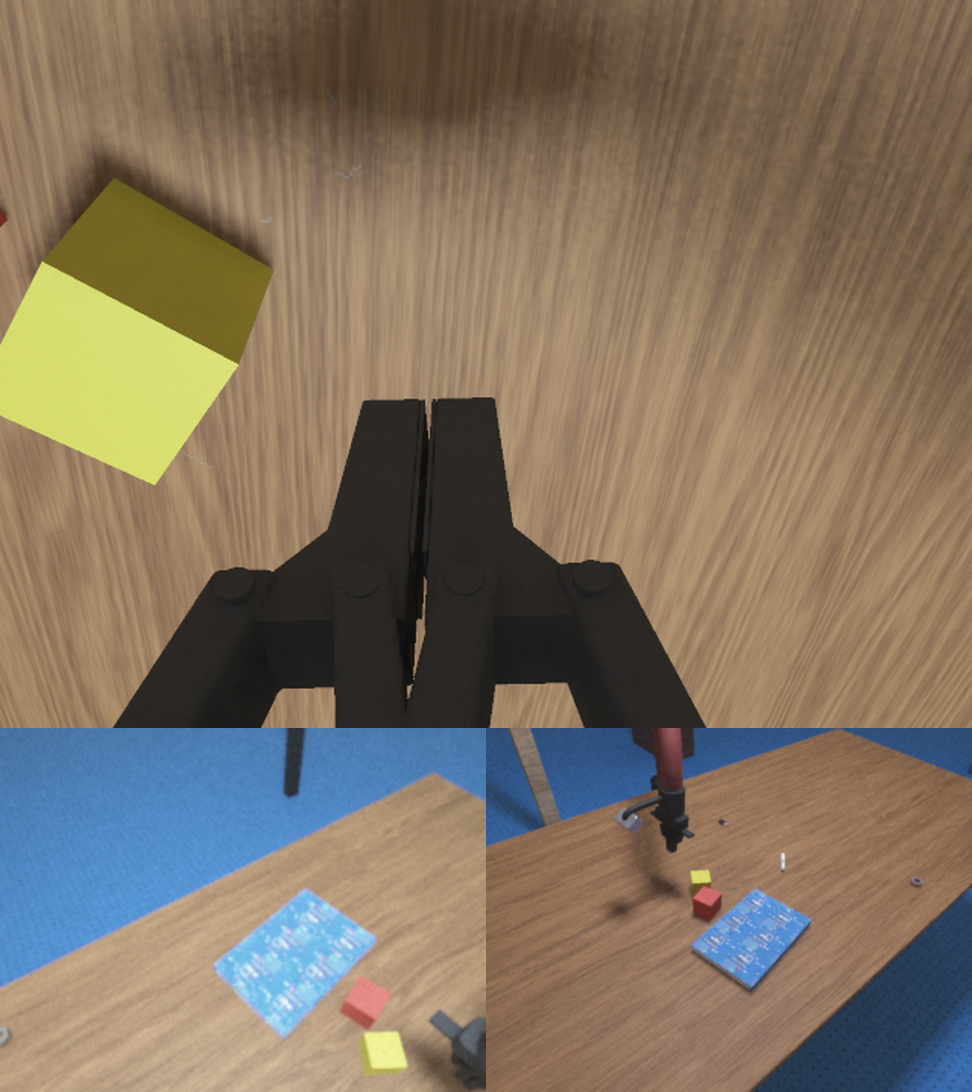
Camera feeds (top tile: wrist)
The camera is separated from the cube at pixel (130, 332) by 0.179 meters.
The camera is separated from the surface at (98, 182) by 0.204 meters.
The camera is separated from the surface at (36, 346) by 0.180 meters.
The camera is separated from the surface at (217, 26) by 0.185 meters.
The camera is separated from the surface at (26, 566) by 0.279 meters.
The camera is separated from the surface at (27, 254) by 0.215 meters.
